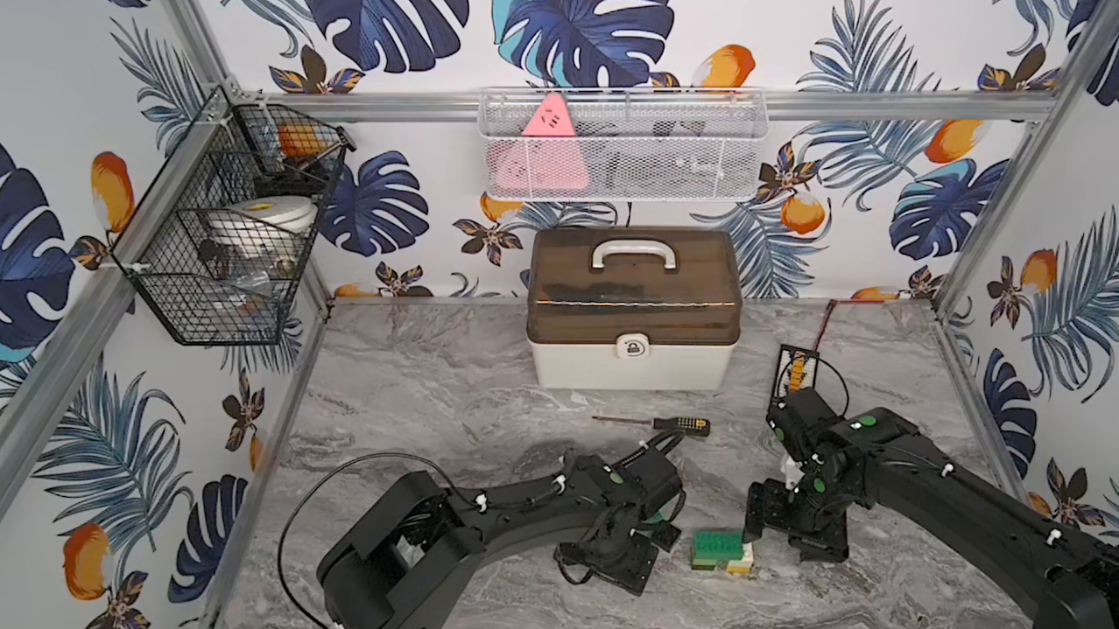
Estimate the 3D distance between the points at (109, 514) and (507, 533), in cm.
51.6
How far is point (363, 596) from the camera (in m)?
0.489
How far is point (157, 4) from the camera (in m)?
0.818
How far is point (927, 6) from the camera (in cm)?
85.5
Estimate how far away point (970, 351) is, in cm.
120.5
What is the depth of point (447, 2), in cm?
85.4
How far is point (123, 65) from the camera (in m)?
0.766
